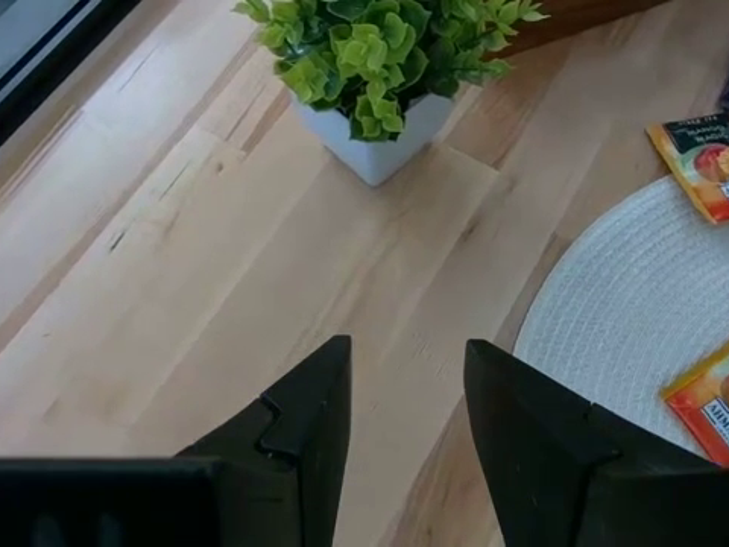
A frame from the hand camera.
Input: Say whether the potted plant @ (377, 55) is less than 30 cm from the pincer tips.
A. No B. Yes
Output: B
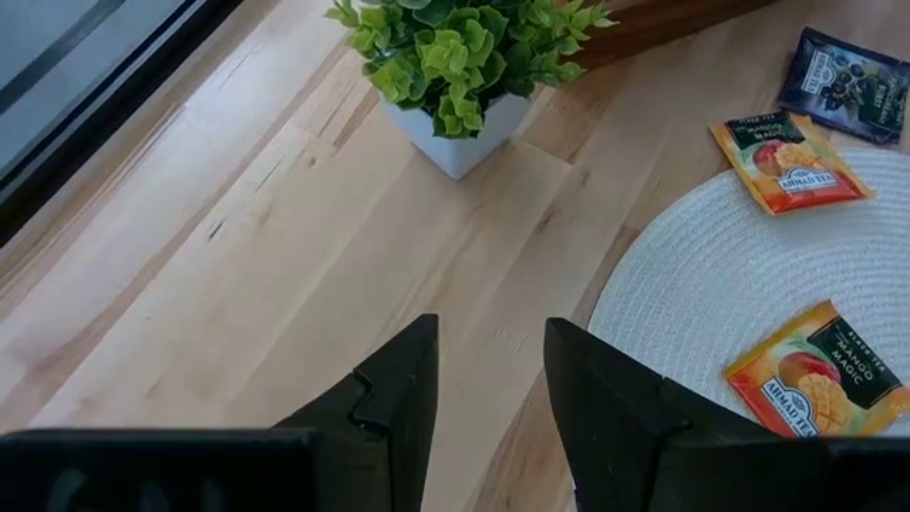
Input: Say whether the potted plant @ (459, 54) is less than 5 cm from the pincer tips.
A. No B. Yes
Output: A
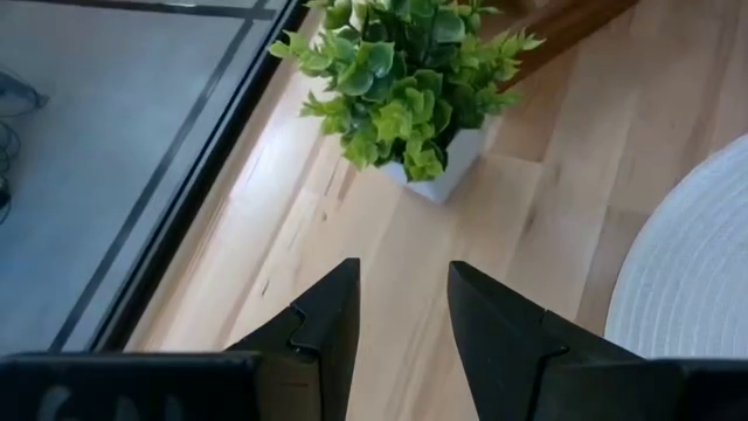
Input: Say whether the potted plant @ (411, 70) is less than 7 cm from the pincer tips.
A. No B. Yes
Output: A
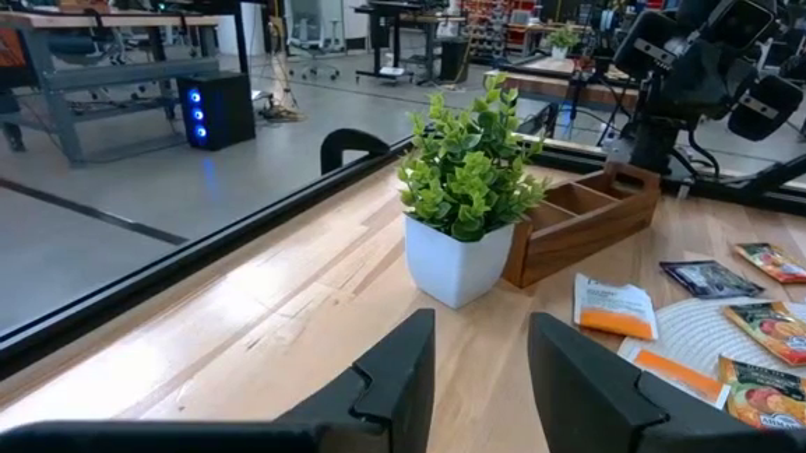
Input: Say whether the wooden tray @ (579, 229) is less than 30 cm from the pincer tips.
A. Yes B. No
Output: B
